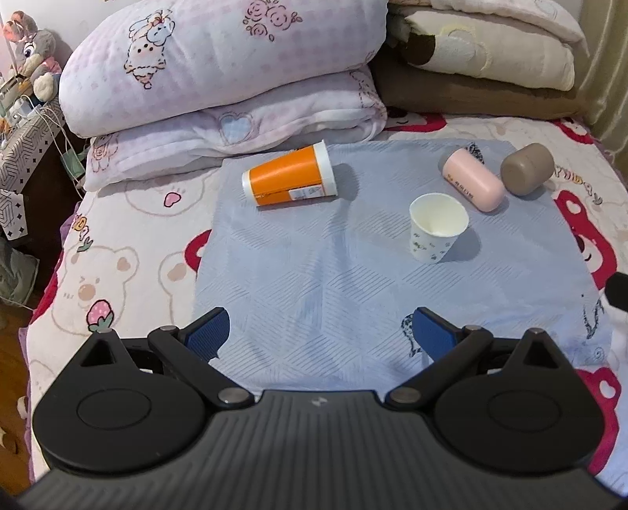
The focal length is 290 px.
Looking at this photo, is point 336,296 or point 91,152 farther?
point 91,152

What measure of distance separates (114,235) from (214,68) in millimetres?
358

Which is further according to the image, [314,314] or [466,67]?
[466,67]

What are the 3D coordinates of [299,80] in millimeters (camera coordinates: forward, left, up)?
(443, 31, 276)

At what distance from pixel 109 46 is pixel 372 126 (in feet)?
1.669

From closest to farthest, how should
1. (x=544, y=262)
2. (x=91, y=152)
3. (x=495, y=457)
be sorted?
(x=495, y=457), (x=544, y=262), (x=91, y=152)

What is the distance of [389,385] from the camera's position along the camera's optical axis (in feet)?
0.959

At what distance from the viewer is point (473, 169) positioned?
0.393 m

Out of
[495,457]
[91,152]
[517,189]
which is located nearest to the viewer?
[495,457]

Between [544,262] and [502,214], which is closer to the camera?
[544,262]

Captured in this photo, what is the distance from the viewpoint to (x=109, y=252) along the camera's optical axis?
447 millimetres

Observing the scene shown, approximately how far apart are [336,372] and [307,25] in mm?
461

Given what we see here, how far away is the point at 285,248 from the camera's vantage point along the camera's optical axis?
0.411m

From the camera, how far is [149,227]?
475mm

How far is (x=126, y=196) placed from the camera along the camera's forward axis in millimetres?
521

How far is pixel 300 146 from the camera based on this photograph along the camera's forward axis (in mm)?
523

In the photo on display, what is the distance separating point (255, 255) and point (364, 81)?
1.216ft

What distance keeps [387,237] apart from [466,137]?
326 millimetres

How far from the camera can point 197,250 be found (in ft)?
1.461

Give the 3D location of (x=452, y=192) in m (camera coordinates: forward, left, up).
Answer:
(0.438, -0.220, 0.082)

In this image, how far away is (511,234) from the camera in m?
0.385

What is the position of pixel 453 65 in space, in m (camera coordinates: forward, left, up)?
(0.470, -0.277, 0.363)

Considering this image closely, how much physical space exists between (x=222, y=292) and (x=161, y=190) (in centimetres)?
28.8
